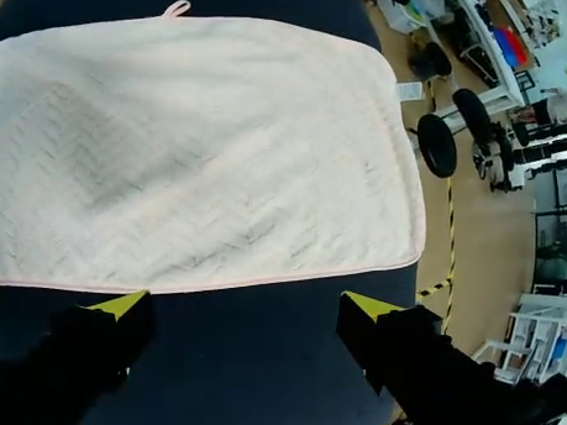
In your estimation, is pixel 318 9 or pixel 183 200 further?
pixel 318 9

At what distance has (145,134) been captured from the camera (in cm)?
22.8

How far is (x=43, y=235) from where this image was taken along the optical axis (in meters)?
0.18

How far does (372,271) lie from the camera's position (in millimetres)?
322

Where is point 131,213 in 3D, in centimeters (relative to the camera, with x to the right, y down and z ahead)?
(-14.4, 0.1, 21.8)

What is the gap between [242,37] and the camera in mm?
276

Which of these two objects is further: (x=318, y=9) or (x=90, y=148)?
(x=318, y=9)

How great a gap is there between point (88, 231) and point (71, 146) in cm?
9.3

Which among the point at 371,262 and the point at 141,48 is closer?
the point at 141,48

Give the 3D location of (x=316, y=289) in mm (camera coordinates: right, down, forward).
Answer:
(40, 88, 289)

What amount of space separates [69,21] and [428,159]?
4.005 feet

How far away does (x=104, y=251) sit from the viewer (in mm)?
206

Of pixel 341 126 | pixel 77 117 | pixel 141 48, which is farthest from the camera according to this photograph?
pixel 341 126

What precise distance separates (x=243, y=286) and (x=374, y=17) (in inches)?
78.99

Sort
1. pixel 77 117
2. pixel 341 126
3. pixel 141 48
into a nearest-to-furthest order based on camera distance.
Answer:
pixel 77 117
pixel 141 48
pixel 341 126

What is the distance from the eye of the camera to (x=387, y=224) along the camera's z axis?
1.095 feet

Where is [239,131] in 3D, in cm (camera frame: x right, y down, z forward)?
(-4.6, -8.7, 26.6)

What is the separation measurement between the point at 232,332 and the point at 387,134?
32.7 centimetres

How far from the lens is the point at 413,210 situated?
0.35 meters

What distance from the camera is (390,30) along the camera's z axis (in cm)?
145.9

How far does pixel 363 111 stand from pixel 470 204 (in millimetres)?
1926

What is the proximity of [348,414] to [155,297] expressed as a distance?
1.121ft

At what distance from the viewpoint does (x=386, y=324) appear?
0.08m
